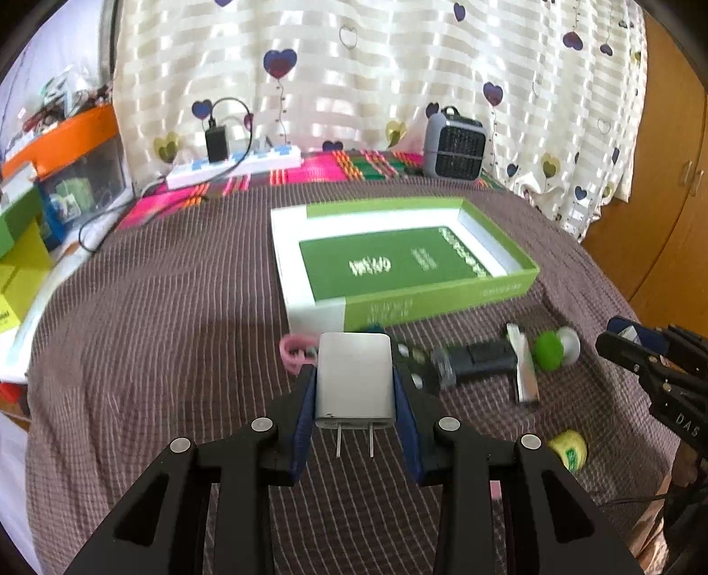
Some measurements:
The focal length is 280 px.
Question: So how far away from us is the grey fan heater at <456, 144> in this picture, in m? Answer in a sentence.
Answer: The range from the camera to the grey fan heater at <456, 144> is 0.404 m.

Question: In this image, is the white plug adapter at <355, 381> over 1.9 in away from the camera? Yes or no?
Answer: yes

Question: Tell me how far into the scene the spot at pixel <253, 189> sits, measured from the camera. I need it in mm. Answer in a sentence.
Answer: Along the camera's viewing axis, the spot at pixel <253, 189> is 347 mm out.

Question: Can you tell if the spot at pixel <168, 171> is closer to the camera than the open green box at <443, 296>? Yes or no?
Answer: no

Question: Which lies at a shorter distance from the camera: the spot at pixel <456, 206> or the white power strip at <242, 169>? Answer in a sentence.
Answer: In the comparison between the spot at pixel <456, 206> and the white power strip at <242, 169>, the closer to the camera is the spot at pixel <456, 206>.

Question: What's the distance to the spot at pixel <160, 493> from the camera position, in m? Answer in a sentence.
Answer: In this image, the depth of the spot at pixel <160, 493> is roughly 0.043 m.

